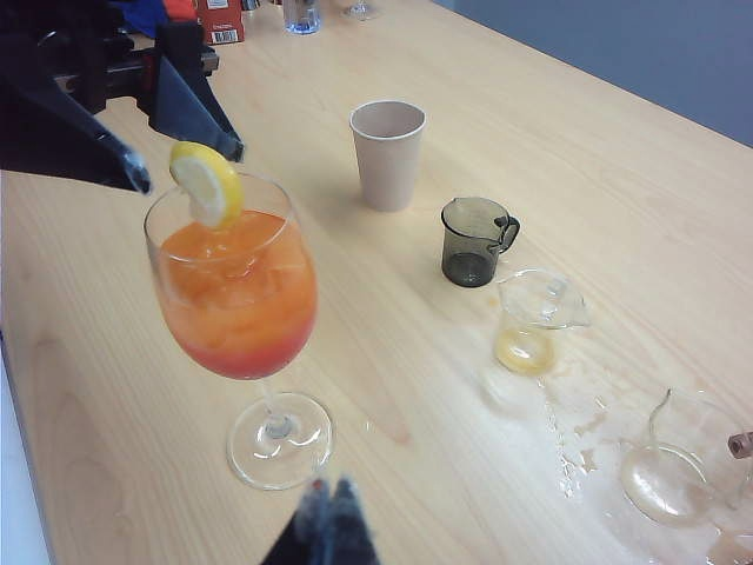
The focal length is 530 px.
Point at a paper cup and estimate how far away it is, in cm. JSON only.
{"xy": [388, 126], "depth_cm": 55.3}
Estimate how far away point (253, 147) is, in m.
0.657
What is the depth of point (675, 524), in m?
0.336
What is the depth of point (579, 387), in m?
0.408
